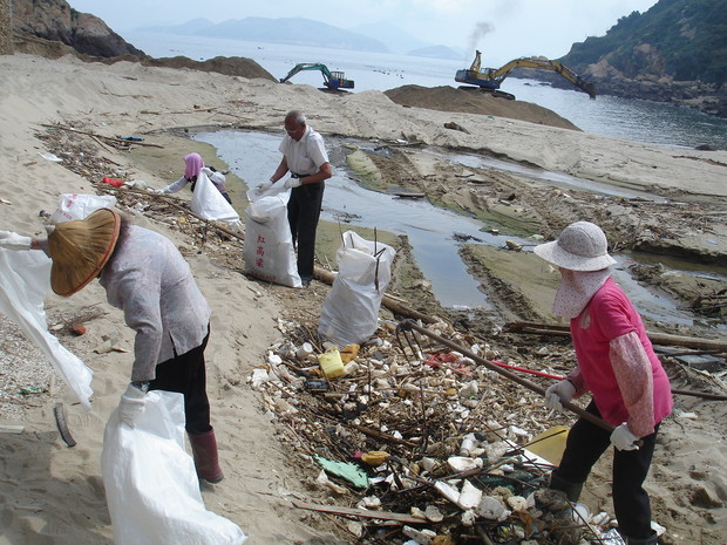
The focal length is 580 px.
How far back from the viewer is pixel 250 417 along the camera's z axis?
3.51m

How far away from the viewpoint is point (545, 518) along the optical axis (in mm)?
2709

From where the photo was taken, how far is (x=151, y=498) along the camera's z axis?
2014mm

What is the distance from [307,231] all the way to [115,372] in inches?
104

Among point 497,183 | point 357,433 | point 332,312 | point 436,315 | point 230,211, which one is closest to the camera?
point 357,433

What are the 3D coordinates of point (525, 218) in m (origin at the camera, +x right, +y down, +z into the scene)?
(2.94, -0.98, 10.45)

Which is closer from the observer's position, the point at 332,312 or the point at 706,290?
the point at 332,312

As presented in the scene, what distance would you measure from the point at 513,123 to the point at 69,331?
835 inches

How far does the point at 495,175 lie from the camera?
13461 mm

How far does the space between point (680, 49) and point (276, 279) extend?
3270 inches

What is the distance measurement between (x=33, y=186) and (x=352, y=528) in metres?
5.52

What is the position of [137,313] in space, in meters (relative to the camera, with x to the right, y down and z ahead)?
(-0.83, 0.15, 2.12)

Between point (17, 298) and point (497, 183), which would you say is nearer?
point (17, 298)

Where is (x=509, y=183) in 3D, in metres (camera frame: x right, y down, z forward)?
(3.25, -1.98, 12.84)

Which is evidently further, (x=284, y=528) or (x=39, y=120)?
(x=39, y=120)

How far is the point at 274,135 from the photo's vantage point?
53.4ft

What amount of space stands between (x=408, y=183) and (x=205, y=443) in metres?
10.2

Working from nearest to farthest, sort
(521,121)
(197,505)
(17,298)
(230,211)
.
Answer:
(197,505), (17,298), (230,211), (521,121)

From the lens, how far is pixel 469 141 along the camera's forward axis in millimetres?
17797

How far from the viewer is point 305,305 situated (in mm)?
5395

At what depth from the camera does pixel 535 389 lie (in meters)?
2.83

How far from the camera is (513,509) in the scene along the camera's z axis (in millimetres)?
2867

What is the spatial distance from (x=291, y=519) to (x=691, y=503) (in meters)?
2.15
